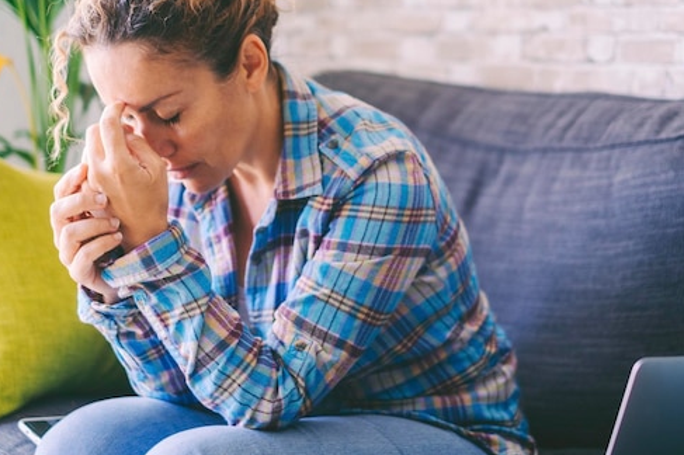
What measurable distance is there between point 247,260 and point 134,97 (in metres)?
0.30

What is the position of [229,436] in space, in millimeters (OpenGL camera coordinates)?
(-128, -237, -1328)

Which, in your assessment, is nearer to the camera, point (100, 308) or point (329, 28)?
point (100, 308)

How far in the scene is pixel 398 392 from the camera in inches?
60.5

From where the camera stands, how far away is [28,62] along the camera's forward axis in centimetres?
269

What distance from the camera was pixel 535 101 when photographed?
6.74 ft

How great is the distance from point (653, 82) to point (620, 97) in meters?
0.31

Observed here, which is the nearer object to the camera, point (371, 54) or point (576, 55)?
point (576, 55)

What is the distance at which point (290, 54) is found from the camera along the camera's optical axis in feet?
10.2

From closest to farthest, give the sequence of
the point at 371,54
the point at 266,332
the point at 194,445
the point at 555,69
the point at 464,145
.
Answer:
the point at 194,445
the point at 266,332
the point at 464,145
the point at 555,69
the point at 371,54

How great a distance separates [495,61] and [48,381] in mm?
1275

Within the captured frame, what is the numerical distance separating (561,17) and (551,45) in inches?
2.4

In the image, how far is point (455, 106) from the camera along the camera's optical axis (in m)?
2.14

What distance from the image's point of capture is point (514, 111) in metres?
2.05

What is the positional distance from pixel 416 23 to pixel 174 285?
5.02 ft

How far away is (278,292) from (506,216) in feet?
1.70

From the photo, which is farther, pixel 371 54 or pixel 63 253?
pixel 371 54

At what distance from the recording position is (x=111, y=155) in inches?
55.1

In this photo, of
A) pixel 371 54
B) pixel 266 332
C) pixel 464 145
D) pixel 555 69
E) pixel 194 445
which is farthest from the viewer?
pixel 371 54

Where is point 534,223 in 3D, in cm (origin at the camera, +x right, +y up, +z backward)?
(31, 1, -186)

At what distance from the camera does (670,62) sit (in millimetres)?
2208

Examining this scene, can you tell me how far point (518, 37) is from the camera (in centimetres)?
250

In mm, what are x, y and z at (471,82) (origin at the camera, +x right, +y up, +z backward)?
(292, 329, -2625)
